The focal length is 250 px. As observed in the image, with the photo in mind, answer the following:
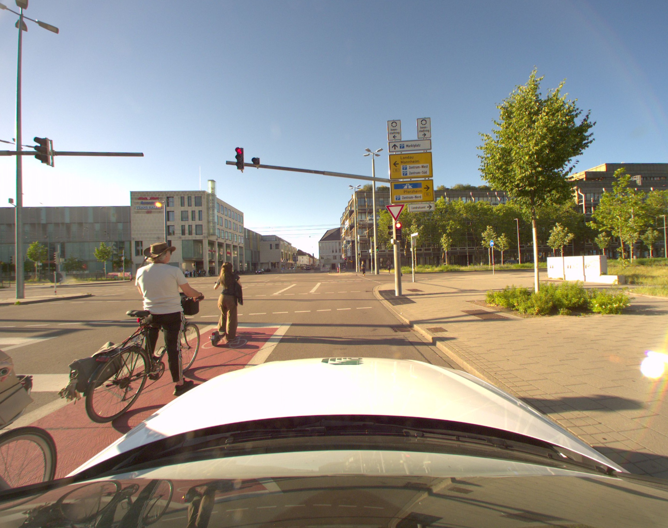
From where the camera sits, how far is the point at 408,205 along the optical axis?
437 inches

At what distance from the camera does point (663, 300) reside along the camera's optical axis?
22.7ft

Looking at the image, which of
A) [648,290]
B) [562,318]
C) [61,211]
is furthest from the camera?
[61,211]

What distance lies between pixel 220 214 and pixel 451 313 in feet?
245

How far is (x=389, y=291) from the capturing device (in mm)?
12787

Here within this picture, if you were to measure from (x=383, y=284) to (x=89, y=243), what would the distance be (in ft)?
248

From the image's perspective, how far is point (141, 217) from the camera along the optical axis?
2382 inches

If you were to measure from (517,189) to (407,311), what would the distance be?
4678mm

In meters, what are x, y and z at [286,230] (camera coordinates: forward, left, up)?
(36.72, 7.71, 4.62)

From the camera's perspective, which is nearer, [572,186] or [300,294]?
[572,186]

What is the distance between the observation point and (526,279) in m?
15.9

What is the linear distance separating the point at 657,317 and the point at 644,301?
7.95 ft

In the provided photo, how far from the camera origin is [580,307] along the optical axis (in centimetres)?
650

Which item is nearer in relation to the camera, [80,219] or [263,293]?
[263,293]

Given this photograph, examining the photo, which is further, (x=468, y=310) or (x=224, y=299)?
(x=468, y=310)

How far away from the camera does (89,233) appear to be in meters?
59.7

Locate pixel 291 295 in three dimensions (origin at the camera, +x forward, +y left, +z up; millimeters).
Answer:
(12188, 2324, -1578)

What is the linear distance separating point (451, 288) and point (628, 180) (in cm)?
1691

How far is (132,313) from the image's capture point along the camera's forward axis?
267cm

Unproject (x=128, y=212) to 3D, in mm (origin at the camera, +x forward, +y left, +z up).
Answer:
(60342, 50604, 11876)

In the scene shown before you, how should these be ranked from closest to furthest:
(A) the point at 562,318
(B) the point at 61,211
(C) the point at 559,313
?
1. (A) the point at 562,318
2. (C) the point at 559,313
3. (B) the point at 61,211

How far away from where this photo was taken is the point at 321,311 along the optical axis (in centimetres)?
809

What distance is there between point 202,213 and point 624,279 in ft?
229
